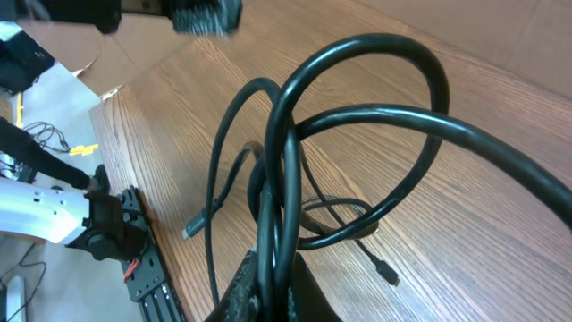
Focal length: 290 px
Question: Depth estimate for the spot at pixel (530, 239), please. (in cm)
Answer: It's 40.7 centimetres away.

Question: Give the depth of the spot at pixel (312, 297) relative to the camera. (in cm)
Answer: The camera is 6.5 centimetres from the spot at pixel (312, 297).

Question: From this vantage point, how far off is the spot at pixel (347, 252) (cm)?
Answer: Approximately 46.5 centimetres.

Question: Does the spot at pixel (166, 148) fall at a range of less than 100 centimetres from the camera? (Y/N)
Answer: Y

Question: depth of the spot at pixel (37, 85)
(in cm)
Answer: The depth is 313.0 centimetres.

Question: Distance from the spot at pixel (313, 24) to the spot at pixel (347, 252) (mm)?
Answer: Looks like 624 millimetres.

